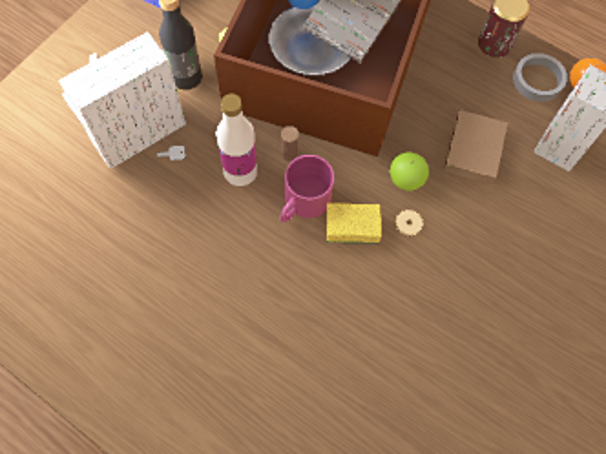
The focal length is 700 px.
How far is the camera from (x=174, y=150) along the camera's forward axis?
124.7 cm

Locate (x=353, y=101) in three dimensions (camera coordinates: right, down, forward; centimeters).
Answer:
(8.0, -20.1, 111.2)

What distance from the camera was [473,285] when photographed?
117.2 cm

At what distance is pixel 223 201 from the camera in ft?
3.992

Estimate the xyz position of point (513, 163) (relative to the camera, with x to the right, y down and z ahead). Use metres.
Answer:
(0.376, -0.114, 1.255)

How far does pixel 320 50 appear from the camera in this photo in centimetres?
132.7

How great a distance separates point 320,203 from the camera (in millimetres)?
1160

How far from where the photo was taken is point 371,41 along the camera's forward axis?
4.106 feet

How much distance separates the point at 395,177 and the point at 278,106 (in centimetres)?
23.6

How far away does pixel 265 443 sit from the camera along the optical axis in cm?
107.7

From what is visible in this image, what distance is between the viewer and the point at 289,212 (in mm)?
1186

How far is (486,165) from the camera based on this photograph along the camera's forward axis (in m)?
1.220

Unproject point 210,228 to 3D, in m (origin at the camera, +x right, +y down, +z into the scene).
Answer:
(-0.157, 0.003, 1.198)
